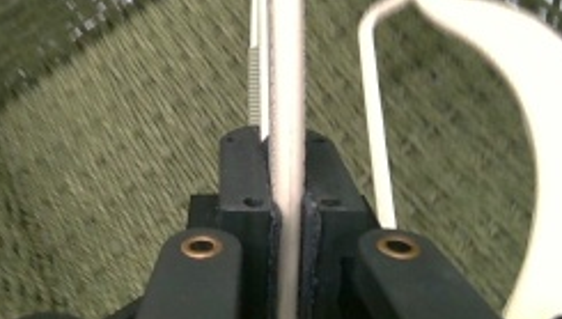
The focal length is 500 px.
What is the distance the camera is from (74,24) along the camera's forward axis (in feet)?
0.953

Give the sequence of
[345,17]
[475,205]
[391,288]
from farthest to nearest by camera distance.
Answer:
[345,17] > [475,205] > [391,288]

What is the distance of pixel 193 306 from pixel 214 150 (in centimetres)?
19.5

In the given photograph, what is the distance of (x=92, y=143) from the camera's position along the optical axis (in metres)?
0.270

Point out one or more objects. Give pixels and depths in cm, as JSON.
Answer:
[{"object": "basket", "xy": [113, 141], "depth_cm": 26.8}]

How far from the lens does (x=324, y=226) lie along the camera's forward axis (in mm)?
82

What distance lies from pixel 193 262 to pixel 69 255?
0.671ft

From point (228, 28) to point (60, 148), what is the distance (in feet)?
0.388

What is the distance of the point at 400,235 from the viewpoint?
79 mm

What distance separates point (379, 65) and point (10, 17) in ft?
0.670

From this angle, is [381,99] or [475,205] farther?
[381,99]

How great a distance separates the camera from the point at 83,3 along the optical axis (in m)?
0.284

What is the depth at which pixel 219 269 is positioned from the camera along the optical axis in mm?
68

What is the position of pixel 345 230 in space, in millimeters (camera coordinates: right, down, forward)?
(10, 11, 83)

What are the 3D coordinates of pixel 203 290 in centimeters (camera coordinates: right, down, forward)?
(-1.0, 1.7, 6.4)

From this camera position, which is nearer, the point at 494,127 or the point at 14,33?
the point at 494,127

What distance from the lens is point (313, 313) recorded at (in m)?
0.086

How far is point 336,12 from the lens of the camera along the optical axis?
0.889 feet
